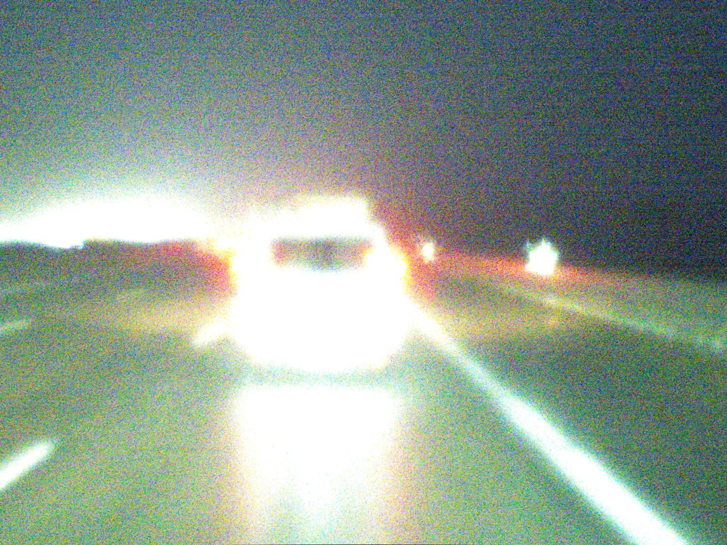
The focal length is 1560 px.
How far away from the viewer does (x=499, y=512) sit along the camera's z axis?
9.09m

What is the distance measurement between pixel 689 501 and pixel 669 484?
39cm

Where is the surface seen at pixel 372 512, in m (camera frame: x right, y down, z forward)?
(0.05, 1.41, 9.18)

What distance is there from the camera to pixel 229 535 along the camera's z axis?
8.28m

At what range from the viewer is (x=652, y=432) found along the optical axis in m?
13.0

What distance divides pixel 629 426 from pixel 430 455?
7.82 ft

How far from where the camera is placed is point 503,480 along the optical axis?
33.8 ft

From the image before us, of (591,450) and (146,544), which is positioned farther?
(591,450)

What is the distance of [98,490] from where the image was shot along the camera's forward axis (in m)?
9.77

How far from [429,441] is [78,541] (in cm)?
481

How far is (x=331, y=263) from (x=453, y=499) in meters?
6.48

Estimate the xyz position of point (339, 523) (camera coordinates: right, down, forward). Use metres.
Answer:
(-0.14, 1.40, 8.74)

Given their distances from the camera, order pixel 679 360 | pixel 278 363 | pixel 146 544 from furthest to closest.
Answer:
pixel 679 360
pixel 278 363
pixel 146 544

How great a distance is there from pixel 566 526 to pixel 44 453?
13.6 ft

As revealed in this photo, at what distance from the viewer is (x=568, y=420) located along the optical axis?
1357 cm

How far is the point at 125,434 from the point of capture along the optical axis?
12.3m

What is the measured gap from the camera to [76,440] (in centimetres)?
1218

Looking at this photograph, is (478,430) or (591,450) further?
(478,430)

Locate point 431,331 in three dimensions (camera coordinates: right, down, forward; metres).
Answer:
(0.69, 0.59, 15.77)

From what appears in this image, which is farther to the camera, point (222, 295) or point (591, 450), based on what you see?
point (222, 295)

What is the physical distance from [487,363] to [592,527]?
11592 millimetres

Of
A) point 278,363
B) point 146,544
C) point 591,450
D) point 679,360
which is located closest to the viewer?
point 146,544

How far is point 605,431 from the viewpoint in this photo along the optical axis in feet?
43.4
